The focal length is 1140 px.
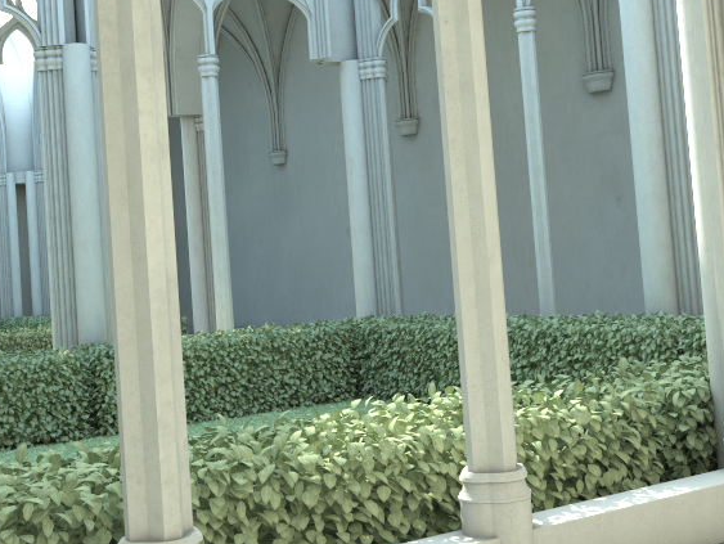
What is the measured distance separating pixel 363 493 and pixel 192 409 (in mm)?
7513

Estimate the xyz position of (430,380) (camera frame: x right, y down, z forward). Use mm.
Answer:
(698, 1109, 11889)

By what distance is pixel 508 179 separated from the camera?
1828cm

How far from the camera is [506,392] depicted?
4030 millimetres

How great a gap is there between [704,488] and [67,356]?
7.48 metres

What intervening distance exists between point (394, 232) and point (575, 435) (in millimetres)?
9251

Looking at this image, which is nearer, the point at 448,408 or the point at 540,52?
the point at 448,408

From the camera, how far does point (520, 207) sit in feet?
59.4

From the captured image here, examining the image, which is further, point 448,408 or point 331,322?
point 331,322

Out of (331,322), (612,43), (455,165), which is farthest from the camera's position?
(612,43)

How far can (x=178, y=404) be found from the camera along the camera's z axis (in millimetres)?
3385

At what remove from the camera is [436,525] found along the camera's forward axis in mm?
4473

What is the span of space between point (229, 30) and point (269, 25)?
1297 millimetres

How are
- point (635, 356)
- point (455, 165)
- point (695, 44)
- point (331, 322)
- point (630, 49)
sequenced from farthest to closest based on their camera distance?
point (331, 322), point (630, 49), point (635, 356), point (695, 44), point (455, 165)

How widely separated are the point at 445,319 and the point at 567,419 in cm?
693

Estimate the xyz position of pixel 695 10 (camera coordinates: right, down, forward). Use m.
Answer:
(1.41, -1.11, 4.85)

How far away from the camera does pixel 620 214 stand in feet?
53.8

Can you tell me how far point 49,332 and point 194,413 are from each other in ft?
19.6

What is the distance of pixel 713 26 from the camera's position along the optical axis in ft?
15.8

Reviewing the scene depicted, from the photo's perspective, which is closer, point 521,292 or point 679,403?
point 679,403

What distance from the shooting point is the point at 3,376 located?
1037 centimetres

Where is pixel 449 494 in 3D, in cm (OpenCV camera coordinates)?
(34, 88, 460)

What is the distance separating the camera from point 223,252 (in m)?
12.9
